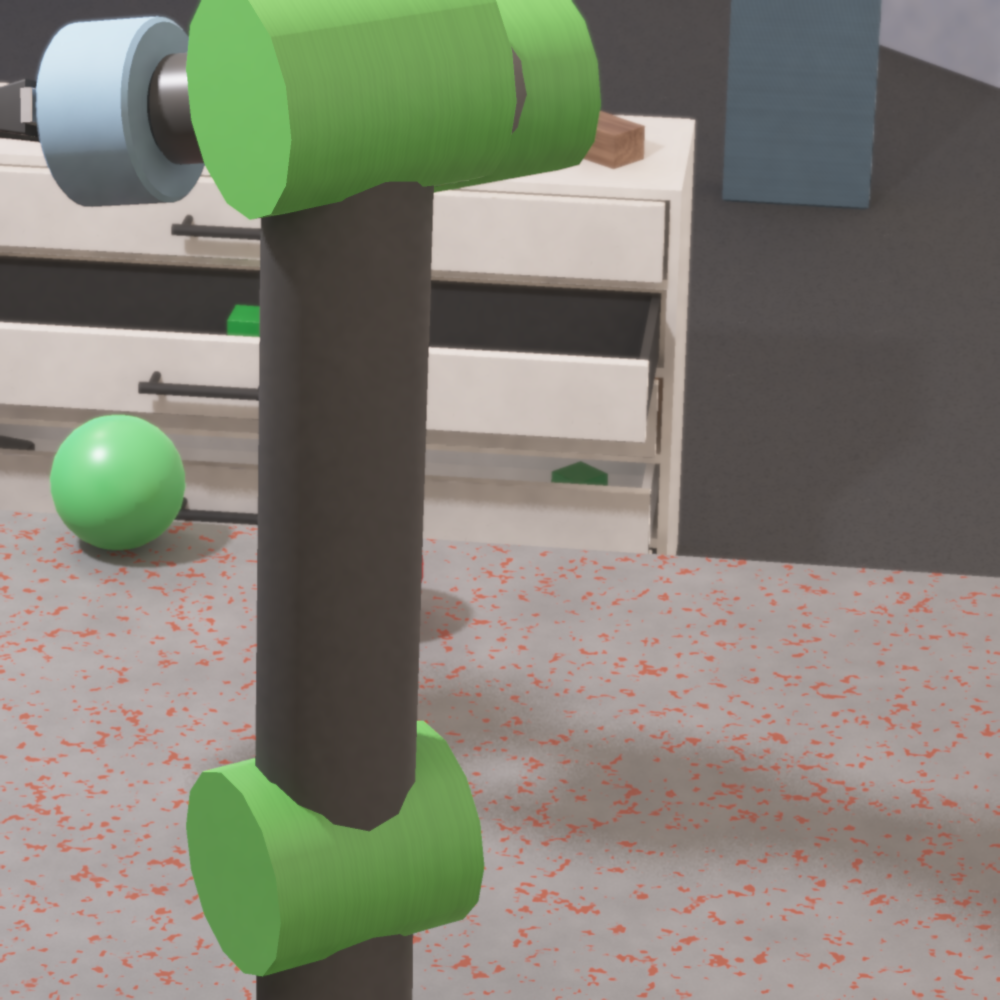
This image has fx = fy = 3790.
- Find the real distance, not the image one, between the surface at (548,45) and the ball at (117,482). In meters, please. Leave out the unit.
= 0.52
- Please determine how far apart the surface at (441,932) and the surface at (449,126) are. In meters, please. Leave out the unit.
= 0.51
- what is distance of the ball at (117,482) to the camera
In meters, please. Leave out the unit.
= 2.05
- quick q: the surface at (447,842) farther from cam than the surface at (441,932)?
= no
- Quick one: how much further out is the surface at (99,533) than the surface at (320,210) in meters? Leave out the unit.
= 0.70
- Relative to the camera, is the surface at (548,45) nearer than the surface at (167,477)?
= yes
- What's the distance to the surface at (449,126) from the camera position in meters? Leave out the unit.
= 1.35
